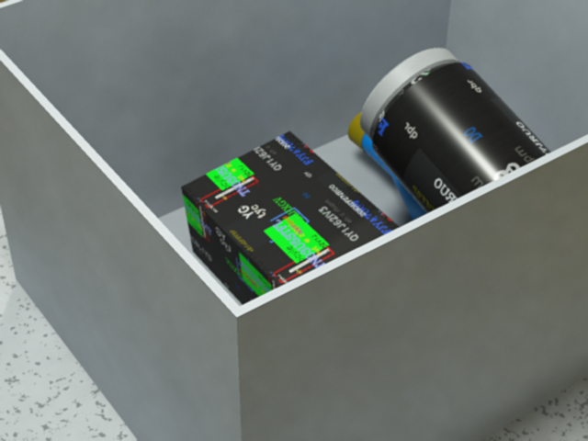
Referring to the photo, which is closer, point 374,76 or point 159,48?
point 159,48

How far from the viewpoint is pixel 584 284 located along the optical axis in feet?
2.361

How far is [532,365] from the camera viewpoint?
739 millimetres

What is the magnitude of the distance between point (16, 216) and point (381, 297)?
0.992 ft

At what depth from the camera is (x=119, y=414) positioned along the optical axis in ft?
2.519

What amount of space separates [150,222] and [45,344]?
0.271 meters

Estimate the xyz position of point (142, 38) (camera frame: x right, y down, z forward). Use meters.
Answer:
(-0.101, -0.122, 0.801)

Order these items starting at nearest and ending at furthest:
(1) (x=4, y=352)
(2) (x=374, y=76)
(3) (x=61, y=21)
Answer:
(3) (x=61, y=21) < (1) (x=4, y=352) < (2) (x=374, y=76)

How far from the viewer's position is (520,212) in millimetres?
628

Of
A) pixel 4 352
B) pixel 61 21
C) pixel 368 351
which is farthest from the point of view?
pixel 4 352

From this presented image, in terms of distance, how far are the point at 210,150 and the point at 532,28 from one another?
25.7 centimetres

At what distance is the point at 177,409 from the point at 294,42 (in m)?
0.334

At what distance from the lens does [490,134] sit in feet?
2.444

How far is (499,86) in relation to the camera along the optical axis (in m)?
0.958

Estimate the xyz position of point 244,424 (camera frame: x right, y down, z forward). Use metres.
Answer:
(-0.024, 0.099, 0.586)

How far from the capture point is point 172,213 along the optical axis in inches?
35.88

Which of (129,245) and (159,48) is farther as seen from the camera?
(159,48)

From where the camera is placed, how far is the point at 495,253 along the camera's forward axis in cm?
63.6

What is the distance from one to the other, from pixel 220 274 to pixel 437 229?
29.0 centimetres

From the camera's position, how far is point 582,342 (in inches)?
30.09

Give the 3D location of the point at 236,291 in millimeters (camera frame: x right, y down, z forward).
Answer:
(-40, 50, 837)

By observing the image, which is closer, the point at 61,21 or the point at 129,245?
the point at 129,245
